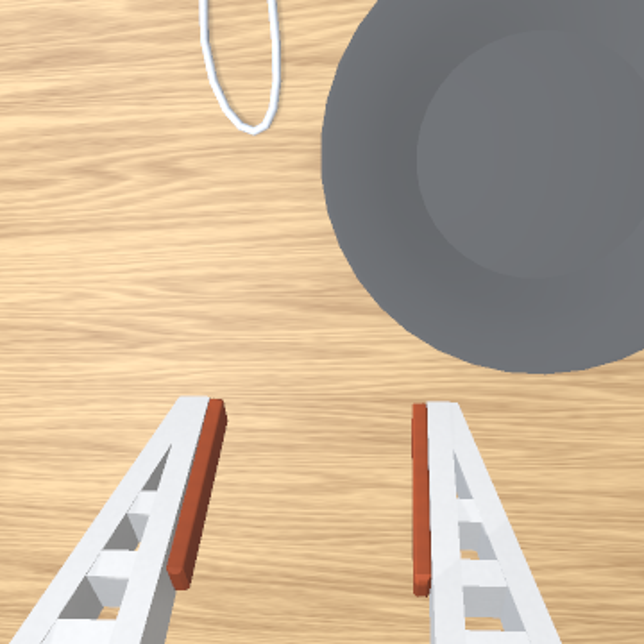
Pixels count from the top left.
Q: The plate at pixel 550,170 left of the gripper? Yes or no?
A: No.
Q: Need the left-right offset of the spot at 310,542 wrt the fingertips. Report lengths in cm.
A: Left: 2.9 centimeters.
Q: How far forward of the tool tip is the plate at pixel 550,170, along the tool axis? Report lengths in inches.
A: 8.3 inches.
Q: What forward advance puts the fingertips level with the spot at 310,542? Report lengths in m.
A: 0.130 meters.
